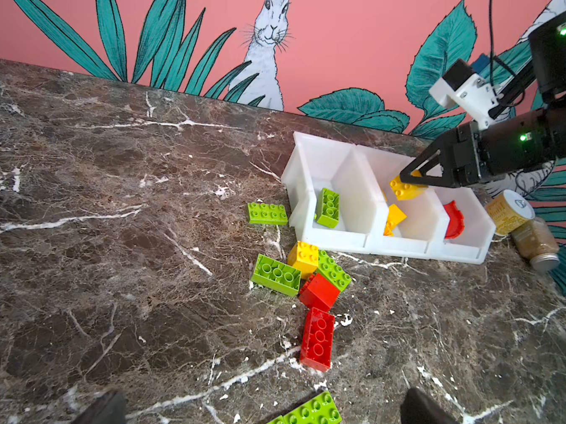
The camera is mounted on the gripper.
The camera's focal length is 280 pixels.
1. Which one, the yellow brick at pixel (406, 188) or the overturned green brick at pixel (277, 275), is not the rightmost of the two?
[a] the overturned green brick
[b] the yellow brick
a
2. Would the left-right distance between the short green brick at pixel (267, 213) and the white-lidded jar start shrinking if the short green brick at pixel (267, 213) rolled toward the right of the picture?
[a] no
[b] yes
b
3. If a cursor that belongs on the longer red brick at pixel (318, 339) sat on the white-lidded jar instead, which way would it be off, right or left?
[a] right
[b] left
a
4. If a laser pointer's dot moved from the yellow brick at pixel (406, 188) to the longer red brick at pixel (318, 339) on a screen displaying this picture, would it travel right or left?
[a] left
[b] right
a
